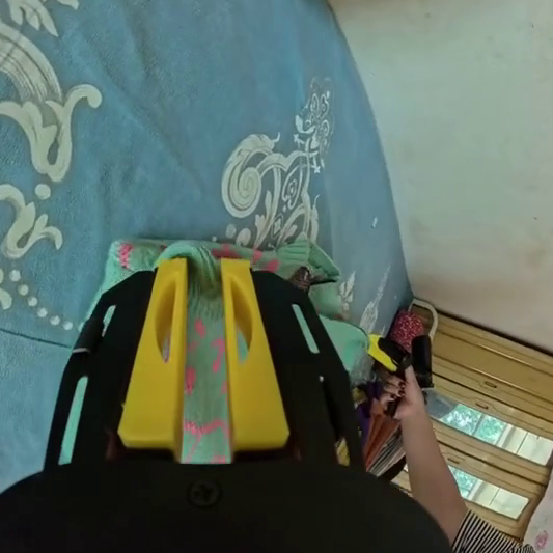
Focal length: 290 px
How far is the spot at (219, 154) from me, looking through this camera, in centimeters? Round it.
27 cm

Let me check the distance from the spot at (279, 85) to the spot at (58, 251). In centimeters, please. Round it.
30 cm

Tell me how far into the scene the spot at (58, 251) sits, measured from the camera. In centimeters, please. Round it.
17 cm

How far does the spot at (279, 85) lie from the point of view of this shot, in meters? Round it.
0.31 m

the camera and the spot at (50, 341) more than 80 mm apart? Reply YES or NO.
YES

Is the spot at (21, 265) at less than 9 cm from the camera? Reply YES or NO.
NO

